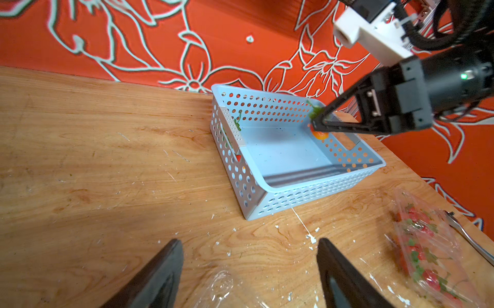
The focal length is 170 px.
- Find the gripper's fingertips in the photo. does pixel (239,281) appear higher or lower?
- Lower.
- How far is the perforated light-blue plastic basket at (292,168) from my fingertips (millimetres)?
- 262 mm.
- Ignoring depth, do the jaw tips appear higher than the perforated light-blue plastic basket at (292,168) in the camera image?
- No.
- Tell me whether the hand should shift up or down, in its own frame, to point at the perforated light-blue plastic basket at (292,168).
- Down.
